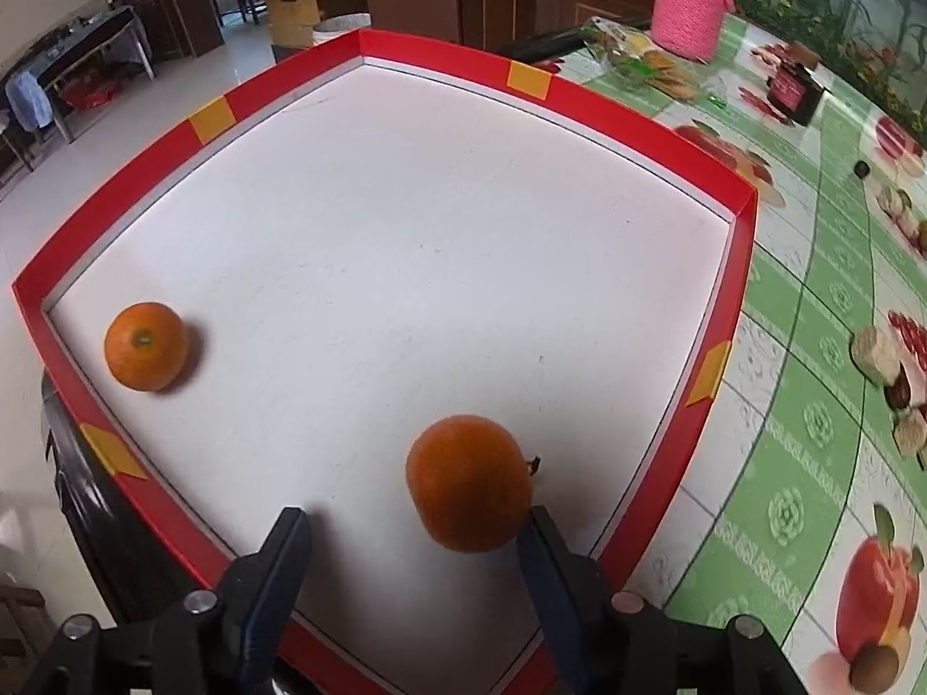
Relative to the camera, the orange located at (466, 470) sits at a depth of 9.6 cm.
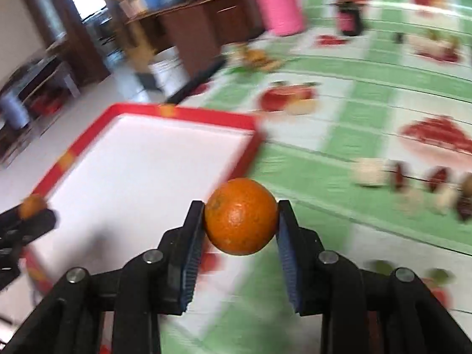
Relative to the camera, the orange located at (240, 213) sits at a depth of 10.0 cm.
